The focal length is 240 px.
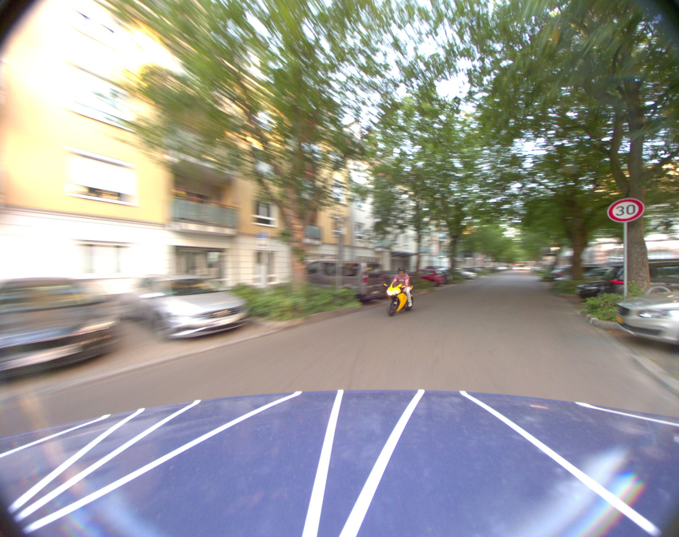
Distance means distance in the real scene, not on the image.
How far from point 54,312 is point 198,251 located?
8181mm

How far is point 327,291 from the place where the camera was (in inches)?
412

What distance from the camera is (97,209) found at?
839 centimetres

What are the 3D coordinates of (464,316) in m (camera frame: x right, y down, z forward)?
(4.41, 1.61, 8.52)

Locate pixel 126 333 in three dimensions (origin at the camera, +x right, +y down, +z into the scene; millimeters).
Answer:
(-5830, 1686, 6487)

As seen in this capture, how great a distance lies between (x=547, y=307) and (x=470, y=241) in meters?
25.6

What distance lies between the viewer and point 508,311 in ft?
30.7

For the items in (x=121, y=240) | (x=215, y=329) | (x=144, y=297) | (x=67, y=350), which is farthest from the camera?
(x=121, y=240)

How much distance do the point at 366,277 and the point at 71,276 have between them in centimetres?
1025

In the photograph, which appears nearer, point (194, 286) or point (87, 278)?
point (194, 286)

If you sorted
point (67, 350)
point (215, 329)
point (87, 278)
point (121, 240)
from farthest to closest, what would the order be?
1. point (121, 240)
2. point (87, 278)
3. point (215, 329)
4. point (67, 350)

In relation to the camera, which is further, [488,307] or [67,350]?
[488,307]

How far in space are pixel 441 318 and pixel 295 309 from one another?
497cm

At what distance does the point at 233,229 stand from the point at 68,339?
321 inches

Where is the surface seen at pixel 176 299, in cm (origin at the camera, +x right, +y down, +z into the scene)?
(-484, 85, 704)

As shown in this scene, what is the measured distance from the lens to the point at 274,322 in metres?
6.54

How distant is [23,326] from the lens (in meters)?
3.86

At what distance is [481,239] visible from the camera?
3300cm

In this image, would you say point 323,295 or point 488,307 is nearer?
point 323,295

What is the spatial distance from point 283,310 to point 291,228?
8.88 feet

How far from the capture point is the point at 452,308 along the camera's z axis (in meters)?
10.3

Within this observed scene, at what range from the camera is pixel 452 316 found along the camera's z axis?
8562 millimetres

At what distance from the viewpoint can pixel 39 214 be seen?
7353 millimetres
